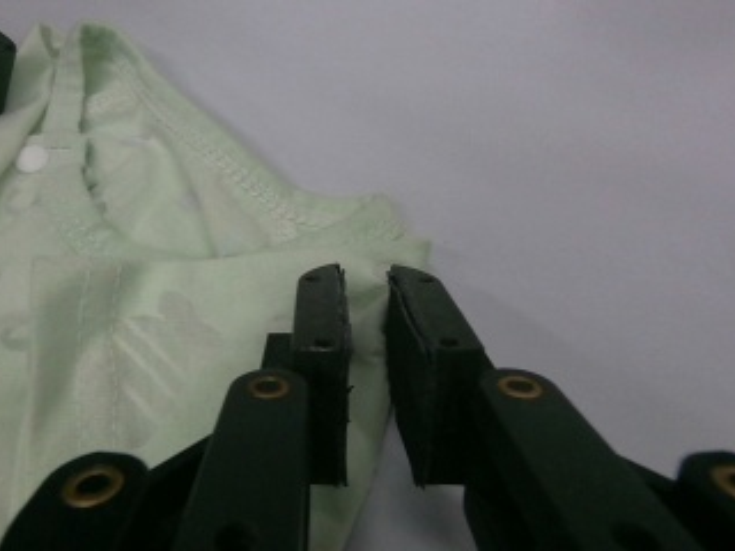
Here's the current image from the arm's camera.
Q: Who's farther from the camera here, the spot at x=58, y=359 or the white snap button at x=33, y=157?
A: the white snap button at x=33, y=157
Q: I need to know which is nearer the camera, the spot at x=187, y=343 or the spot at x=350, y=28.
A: the spot at x=187, y=343
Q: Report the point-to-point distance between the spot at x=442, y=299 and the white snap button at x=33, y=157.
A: about 11.1 centimeters
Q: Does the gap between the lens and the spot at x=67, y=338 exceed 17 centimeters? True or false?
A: false
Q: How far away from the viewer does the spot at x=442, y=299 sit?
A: about 8.4 centimeters
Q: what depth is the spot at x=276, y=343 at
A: about 8.3 centimeters
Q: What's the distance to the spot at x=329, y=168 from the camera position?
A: about 13.9 centimeters
